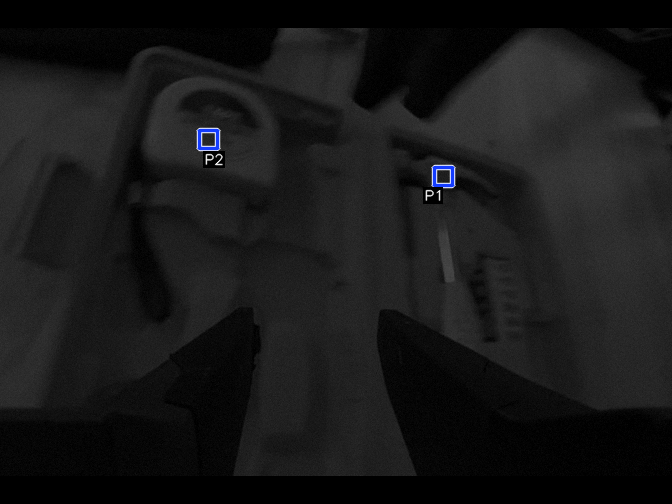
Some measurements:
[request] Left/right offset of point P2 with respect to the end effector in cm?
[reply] 4.5 left
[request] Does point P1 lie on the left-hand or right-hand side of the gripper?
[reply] right
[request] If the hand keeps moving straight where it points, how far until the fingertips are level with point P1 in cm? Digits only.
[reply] 15.1
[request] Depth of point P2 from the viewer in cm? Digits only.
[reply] 18.6
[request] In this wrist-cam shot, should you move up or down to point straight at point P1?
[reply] up
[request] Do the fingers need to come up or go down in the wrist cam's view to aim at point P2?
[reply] up
